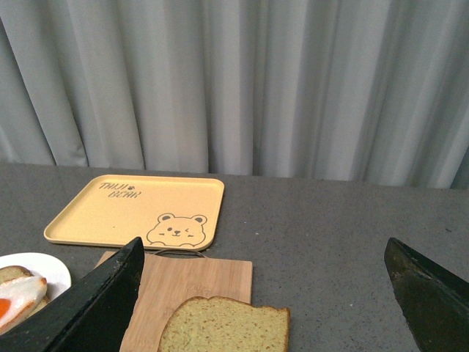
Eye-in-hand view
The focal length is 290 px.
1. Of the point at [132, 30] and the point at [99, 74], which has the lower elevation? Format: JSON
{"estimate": "point at [99, 74]"}
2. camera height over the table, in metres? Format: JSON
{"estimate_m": 0.355}
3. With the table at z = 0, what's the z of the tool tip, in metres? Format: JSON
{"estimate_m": 0.285}
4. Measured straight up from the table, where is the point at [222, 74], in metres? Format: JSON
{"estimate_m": 0.240}
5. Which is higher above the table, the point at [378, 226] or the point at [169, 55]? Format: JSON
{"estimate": "point at [169, 55]"}
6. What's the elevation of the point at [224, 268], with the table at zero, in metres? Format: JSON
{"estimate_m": 0.015}
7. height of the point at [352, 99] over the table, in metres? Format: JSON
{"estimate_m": 0.193}
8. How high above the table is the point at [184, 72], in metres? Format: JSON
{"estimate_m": 0.247}
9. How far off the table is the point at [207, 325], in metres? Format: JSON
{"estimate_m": 0.029}
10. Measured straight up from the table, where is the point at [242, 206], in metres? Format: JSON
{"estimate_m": 0.000}
